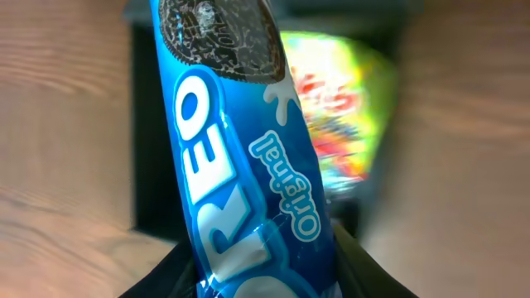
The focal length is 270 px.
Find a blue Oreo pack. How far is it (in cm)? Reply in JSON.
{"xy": [260, 230], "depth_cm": 6.7}
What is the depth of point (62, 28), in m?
0.344
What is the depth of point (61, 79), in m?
0.360
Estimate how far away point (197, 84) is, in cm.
7.4
